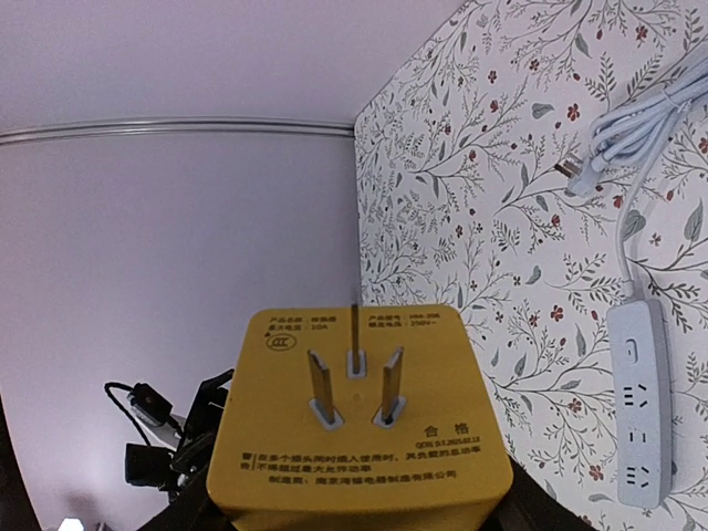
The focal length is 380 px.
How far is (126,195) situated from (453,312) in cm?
86.8

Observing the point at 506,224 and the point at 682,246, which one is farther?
the point at 506,224

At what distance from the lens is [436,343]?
0.301 ft

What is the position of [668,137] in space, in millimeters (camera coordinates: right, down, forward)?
(246, -98, 215)

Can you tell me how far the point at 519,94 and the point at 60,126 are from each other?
0.95m

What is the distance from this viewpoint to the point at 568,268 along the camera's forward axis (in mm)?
330

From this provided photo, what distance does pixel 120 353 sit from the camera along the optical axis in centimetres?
72.9

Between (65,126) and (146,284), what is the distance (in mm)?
442

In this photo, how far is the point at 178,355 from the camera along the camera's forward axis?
2.547 feet

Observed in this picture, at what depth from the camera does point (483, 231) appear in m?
0.46

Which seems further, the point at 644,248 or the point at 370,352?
the point at 644,248

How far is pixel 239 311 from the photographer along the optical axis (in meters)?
0.83

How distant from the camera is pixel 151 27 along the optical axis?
1.423ft

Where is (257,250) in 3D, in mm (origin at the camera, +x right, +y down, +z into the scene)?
(-226, -29, 849)

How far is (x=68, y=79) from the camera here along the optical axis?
506mm

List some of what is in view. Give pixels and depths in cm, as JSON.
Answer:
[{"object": "plug", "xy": [360, 420], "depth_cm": 7.4}]

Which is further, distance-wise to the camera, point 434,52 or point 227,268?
point 227,268

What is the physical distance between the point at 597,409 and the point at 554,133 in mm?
274
